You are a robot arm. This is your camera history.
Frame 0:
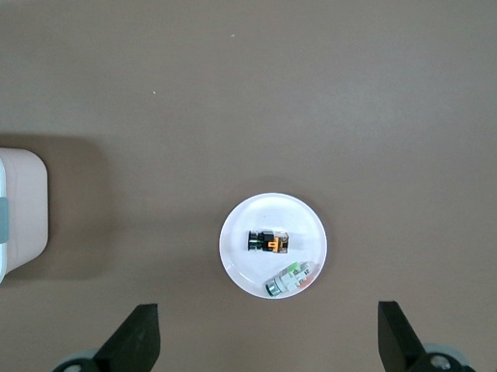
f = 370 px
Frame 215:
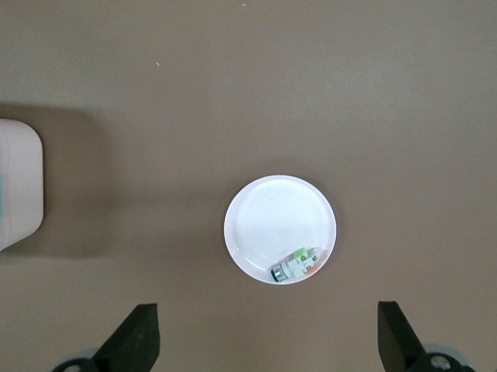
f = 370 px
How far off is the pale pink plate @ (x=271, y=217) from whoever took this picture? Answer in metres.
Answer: 0.627 m
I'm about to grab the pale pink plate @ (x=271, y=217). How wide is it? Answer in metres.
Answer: 0.185 m
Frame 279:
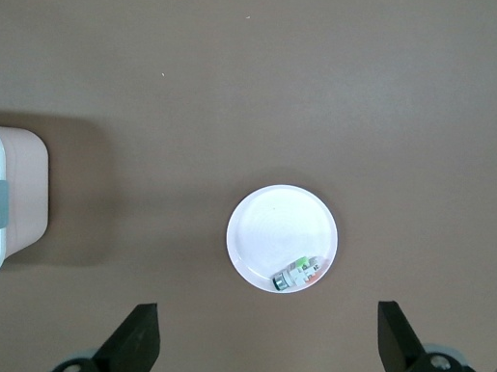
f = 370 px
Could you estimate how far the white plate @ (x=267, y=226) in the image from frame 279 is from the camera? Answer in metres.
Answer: 0.634 m
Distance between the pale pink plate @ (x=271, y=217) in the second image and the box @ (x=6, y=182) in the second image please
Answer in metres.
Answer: 0.384 m
